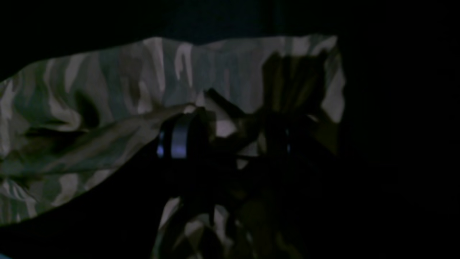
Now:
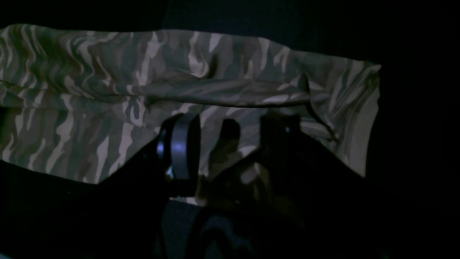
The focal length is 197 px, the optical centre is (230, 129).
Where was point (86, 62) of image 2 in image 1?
out of view
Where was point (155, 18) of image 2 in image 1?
[16, 50]
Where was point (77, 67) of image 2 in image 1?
out of view
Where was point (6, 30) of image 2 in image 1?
out of view
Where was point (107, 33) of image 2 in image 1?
out of view
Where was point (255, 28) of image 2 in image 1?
[145, 26]
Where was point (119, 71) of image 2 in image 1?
out of view
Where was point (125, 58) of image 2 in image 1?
out of view
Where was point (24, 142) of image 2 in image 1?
out of view
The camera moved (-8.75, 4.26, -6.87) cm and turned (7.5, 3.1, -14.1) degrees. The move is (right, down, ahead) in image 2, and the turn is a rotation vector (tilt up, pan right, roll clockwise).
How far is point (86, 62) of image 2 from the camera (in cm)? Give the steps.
In image 1: out of view, so can't triangulate
Estimated depth ≈ 21.8 cm
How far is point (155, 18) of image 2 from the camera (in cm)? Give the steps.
In image 1: (16, 50)
Lens distortion: too large to triangulate
Estimated depth ≈ 24.2 cm
